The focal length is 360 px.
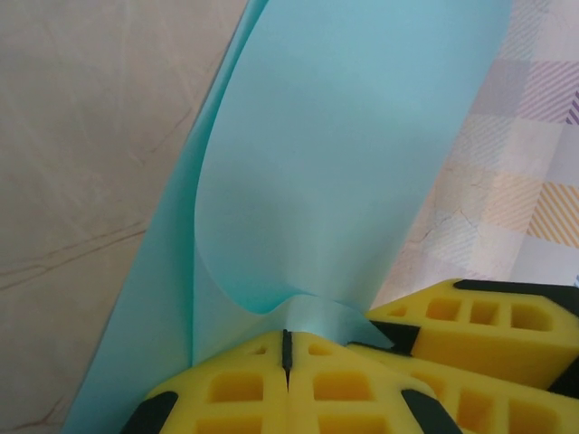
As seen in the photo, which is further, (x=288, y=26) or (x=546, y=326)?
(x=546, y=326)

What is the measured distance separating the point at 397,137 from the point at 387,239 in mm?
36

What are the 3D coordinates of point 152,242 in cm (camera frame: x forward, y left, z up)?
(5.7, 2.1, -0.4)

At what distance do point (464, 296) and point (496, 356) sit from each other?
0.91 inches

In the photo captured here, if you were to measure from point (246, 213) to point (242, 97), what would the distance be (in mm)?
23

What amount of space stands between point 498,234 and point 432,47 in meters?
0.266

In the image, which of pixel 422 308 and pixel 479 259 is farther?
pixel 479 259

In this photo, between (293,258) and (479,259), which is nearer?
(293,258)

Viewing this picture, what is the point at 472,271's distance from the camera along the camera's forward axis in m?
0.279

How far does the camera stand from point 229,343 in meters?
0.078

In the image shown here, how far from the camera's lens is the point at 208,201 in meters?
0.064

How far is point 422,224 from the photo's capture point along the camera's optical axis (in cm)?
15.4

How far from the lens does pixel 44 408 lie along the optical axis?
0.170 feet

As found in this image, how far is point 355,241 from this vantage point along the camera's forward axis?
0.109 metres

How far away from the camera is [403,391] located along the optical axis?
0.062 m

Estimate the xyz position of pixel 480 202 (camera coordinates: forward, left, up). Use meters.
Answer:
(0.229, -0.128, 0.010)

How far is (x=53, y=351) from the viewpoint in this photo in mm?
50

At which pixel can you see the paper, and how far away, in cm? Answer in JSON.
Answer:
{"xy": [344, 154], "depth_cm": 9.1}
